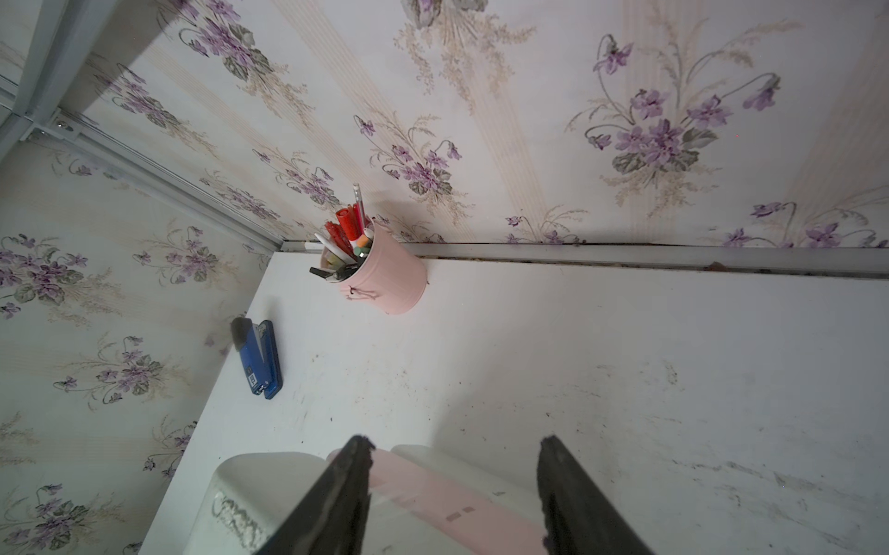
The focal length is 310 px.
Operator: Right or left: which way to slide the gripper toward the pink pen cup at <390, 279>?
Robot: Left!
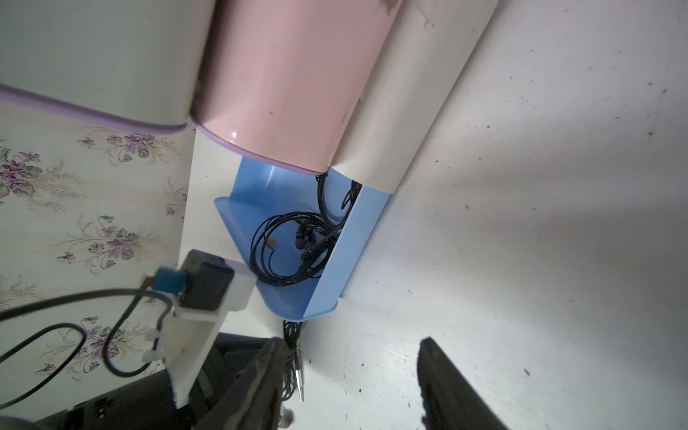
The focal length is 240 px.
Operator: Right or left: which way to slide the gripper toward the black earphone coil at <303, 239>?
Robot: Left!
